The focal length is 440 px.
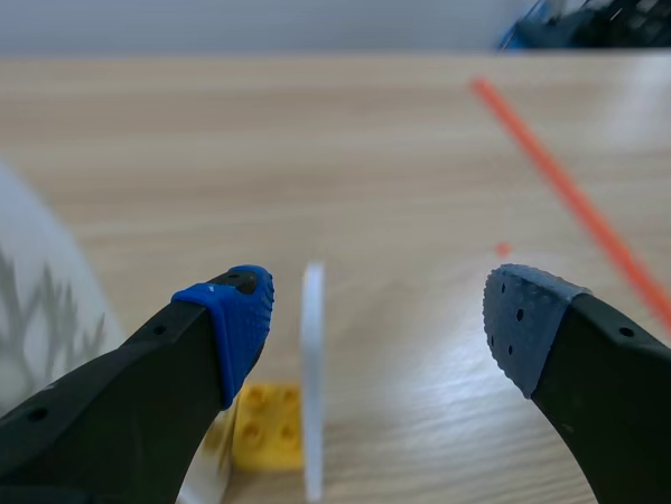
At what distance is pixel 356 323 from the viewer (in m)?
0.245

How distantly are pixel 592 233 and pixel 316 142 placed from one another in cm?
21.8

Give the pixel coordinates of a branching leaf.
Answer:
(27,326)

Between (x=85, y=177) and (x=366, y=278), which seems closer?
(x=366, y=278)

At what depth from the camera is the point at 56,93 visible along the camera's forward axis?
0.378 meters

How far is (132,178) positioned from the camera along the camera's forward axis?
31.3cm

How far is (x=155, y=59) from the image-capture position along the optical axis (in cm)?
43.3

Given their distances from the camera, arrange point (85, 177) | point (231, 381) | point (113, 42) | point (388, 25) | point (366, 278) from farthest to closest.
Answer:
point (388, 25)
point (113, 42)
point (85, 177)
point (366, 278)
point (231, 381)

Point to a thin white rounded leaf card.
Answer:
(311,371)

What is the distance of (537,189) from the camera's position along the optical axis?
34.0cm

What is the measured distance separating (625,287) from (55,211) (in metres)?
0.371

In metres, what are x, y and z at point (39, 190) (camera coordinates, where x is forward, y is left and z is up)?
(0.298, 0.198, 0.041)

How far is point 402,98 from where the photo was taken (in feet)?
1.381

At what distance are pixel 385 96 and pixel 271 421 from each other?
32.9 centimetres

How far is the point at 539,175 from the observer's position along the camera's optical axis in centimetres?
35.4

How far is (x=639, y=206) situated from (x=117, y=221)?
1.248ft

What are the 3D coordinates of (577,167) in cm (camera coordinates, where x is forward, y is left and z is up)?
(36.6, -20.3, 7.1)

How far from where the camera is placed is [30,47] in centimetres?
55.9

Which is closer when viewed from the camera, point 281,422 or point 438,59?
point 281,422
